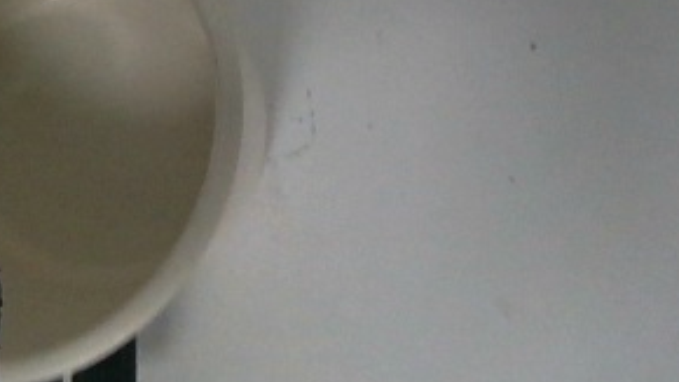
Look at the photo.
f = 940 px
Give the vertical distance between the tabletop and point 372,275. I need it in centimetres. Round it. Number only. 0
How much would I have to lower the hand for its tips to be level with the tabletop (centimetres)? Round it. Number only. 14
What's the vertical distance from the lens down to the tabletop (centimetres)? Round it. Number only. 25
